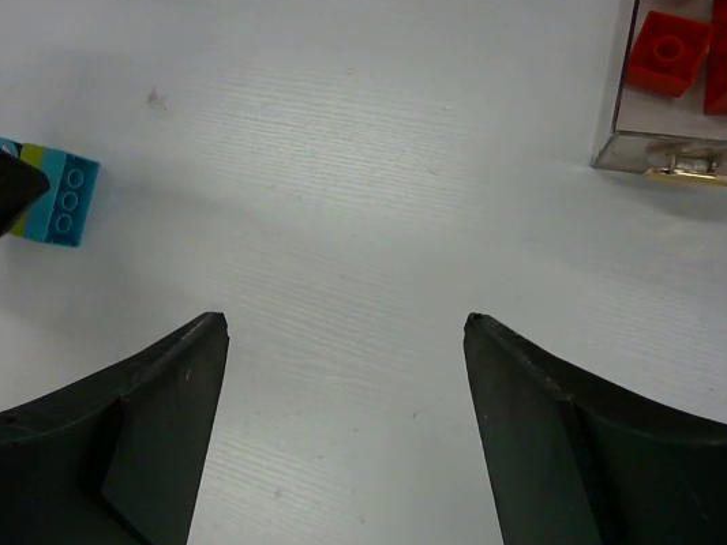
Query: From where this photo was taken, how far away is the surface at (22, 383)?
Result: 376 mm
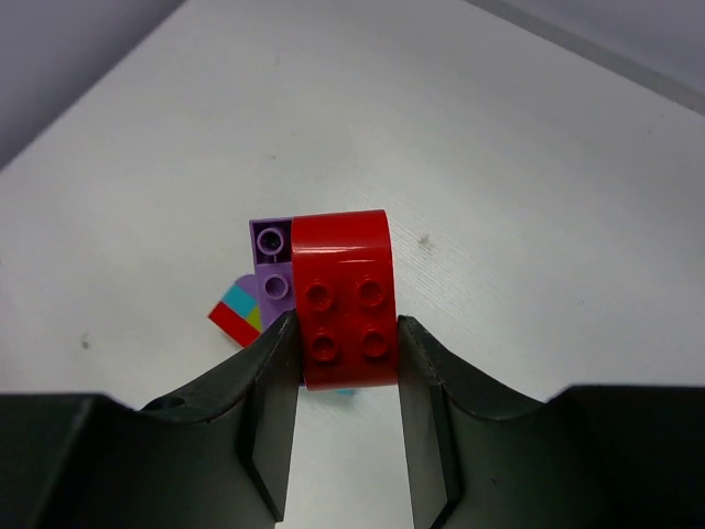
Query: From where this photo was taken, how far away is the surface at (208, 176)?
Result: 475 mm
